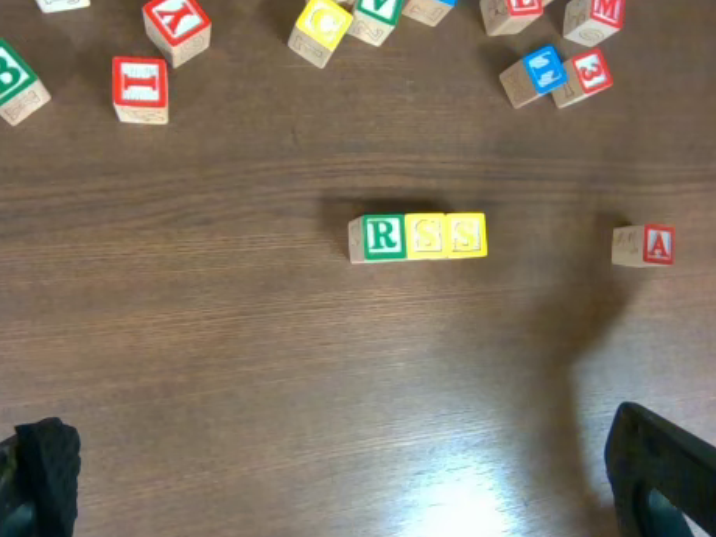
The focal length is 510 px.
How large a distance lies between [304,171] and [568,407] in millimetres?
279

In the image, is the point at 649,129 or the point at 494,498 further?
the point at 649,129

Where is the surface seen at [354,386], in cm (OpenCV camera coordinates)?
(-0.3, 8.3, 35.8)

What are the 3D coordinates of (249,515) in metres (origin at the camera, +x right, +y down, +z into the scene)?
(-0.072, 0.164, 0.331)

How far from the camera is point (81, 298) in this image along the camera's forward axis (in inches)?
11.99

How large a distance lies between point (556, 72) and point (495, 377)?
236 mm

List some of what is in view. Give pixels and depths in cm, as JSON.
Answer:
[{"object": "red block", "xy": [140, 87], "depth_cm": 29.3}]

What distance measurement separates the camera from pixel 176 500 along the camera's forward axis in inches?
12.48

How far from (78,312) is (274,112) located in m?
0.184

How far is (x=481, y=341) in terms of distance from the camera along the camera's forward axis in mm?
391

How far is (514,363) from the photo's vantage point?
1.310 feet

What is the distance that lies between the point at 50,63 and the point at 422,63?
0.846 feet

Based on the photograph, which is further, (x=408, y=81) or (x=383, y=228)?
(x=408, y=81)

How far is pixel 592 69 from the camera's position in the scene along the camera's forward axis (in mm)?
399

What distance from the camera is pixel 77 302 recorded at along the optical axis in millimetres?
303

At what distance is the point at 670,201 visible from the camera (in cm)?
45.6

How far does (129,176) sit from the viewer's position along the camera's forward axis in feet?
1.040
